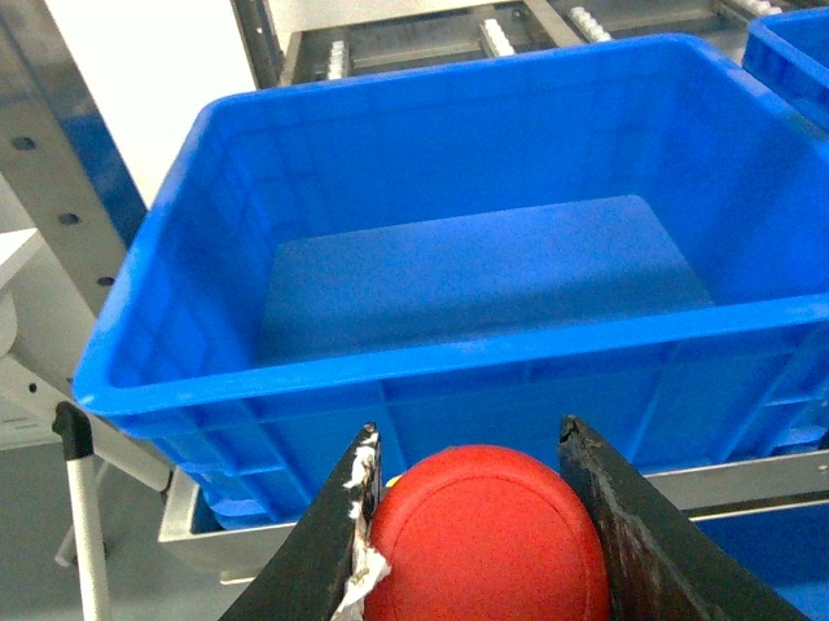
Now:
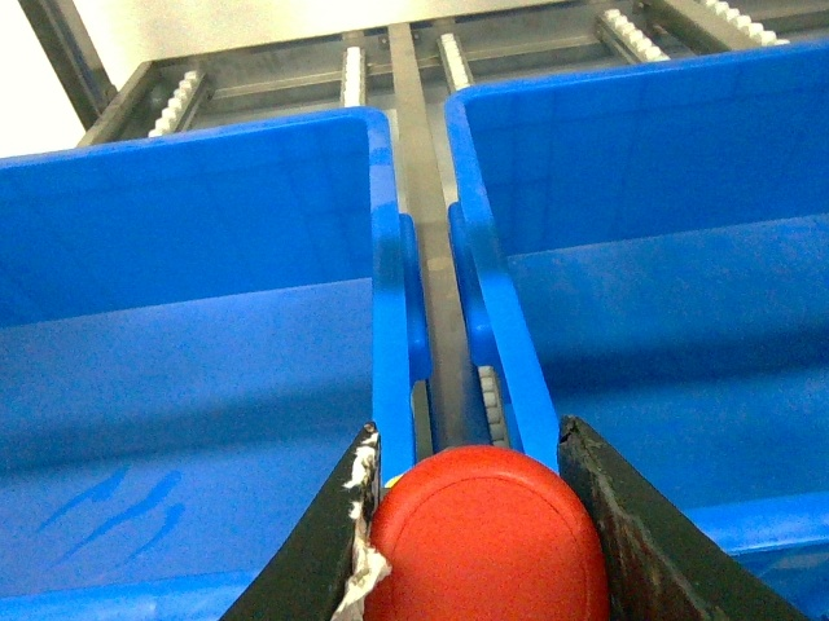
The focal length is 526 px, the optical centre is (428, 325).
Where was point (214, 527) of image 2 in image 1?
hidden
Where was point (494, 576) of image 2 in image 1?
moved
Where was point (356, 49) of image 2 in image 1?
[494, 21]
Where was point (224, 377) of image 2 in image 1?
[520, 273]
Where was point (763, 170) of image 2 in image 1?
out of view
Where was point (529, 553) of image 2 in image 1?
moved
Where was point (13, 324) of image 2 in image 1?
[301, 238]
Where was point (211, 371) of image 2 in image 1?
[506, 269]
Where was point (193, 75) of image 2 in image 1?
[341, 44]
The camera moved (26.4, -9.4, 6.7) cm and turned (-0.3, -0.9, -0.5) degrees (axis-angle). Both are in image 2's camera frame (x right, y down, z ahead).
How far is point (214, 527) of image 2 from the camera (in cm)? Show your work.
Same point in image 1: hidden, so can't triangulate
Depth: about 35.4 cm
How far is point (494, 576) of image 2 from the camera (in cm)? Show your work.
Same point in image 1: it moved, so can't triangulate
Depth: about 7.4 cm
